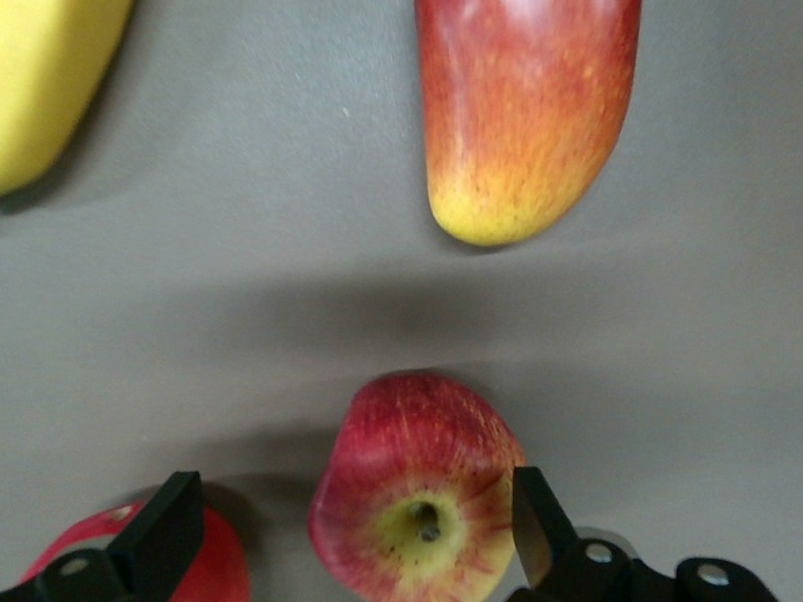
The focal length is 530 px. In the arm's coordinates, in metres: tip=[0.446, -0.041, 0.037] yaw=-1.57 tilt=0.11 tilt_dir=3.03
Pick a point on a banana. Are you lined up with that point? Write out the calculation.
Banana: pixel (30, 65)
Spot straight below the gripper: (360, 481)
Error right in the picture ≈ -0.094 m
Error up in the picture ≈ 0.128 m
Picture right, in the arm's axes = (cos(yaw), sin(yaw)) = (cos(-1.57), sin(-1.57)) = (0.001, -1.000)
Picture up, in the arm's axes = (-sin(yaw), cos(yaw)) = (1.000, 0.001)
Move = error right × picture right + error up × picture up = -0.094 × (0.001, -1.000) + 0.128 × (1.000, 0.001) = (0.128, 0.094) m
New position = tip + move = (0.446, -0.041) + (0.128, 0.094) = (0.574, 0.053) m
Distance to move = √(0.128² + 0.094²) = 0.159 m
Lined up (within 0.02 m)? 0.159 ≥ 0.02, so no
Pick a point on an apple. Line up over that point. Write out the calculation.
Apple: pixel (417, 492)
Spot straight below the gripper: (360, 481)
Error right in the picture ≈ 0.018 m
Error up in the picture ≈ 0.004 m
Picture right, in the arm's axes = (cos(yaw), sin(yaw)) = (cos(-1.57), sin(-1.57)) = (0.001, -1.000)
Picture up, in the arm's axes = (-sin(yaw), cos(yaw)) = (1.000, 0.001)
Move = error right × picture right + error up × picture up = 0.018 × (0.001, -1.000) + 0.004 × (1.000, 0.001) = (0.004, -0.018) m
New position = tip + move = (0.446, -0.041) + (0.004, -0.018) = (0.450, -0.059) m
Distance to move = √(0.004² + (-0.018)²) = 0.018 m
Lined up already (within 0.02 m)? 0.018 < 0.02, so yes
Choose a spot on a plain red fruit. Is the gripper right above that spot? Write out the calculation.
Plain red fruit: pixel (219, 571)
Spot straight below the gripper: (360, 481)
Error right in the picture ≈ -0.051 m
Error up in the picture ≈ -0.040 m
Picture right, in the arm's axes = (cos(yaw), sin(yaw)) = (cos(-1.57), sin(-1.57)) = (0.001, -1.000)
Picture up, in the arm's axes = (-sin(yaw), cos(yaw)) = (1.000, 0.001)
Move = error right × picture right + error up × picture up = -0.051 × (0.001, -1.000) + (-0.040) × (1.000, 0.001) = (-0.040, 0.051) m
New position = tip + move = (0.446, -0.041) + (-0.040, 0.051) = (0.406, 0.010) m
Distance to move = √((-0.040)² + 0.051²) = 0.065 m
Lined up (within 0.02 m)? 0.065 ≥ 0.02, so no
